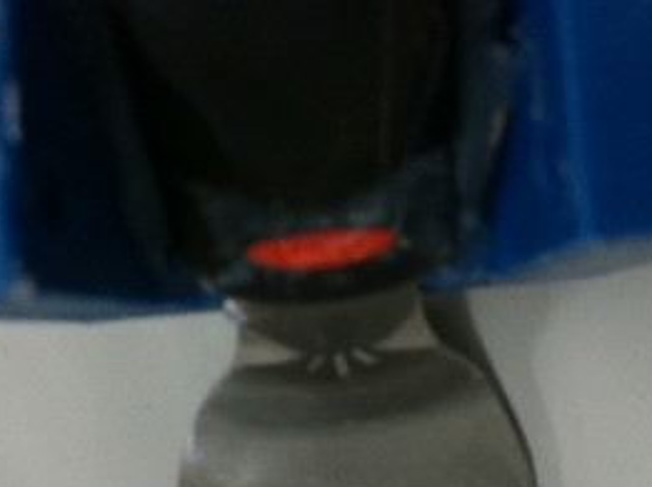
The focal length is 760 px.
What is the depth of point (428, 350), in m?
0.080
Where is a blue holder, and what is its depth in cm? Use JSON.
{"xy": [603, 126], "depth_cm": 3.5}
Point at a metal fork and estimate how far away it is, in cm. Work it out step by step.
Position in the image: (358, 445)
Edge pixels: (186, 455), (525, 455)
Size in the image = 525 - 186 = 339 px
Physical size ≈ 3.8 cm
Distance = focal length × physical size / size in the image = 760 × 3.8 / 339 = 8.5 cm
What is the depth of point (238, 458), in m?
0.085
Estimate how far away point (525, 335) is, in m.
0.089
